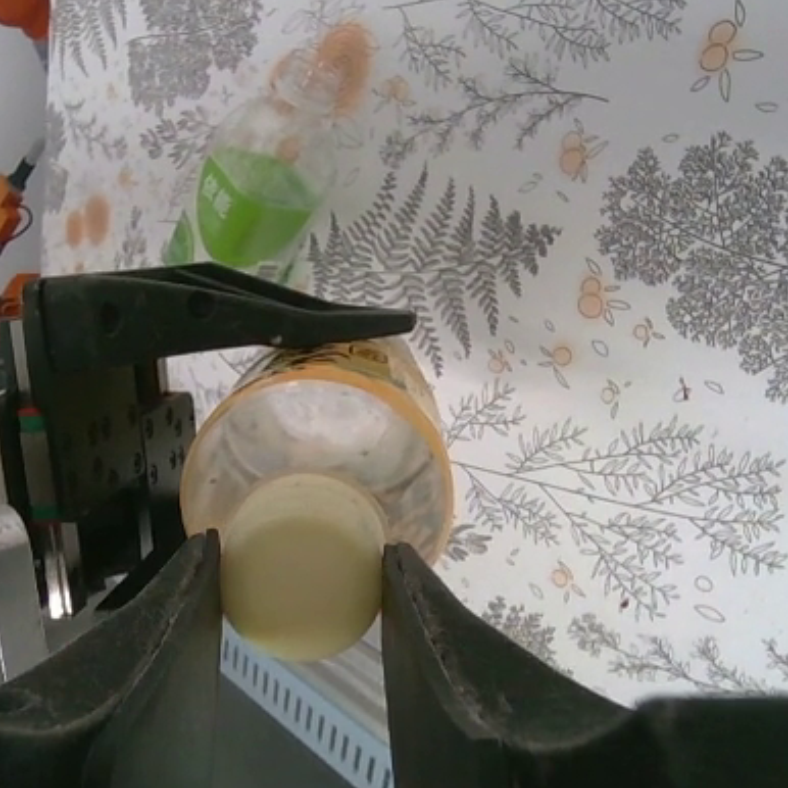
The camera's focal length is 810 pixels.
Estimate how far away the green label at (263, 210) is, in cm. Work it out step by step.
Real size: about 6.1 cm
Endpoints: (197, 204), (310, 215)
Apparent size = sqrt((310 - 197)^2 + (215 - 204)^2) = 114 px
Distance from the camera = focal length * real size / apparent size = 810 * 6.1 / 114 = 43.3 cm
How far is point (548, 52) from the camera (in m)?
0.33
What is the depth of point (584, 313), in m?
0.33
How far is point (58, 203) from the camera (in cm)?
68.2
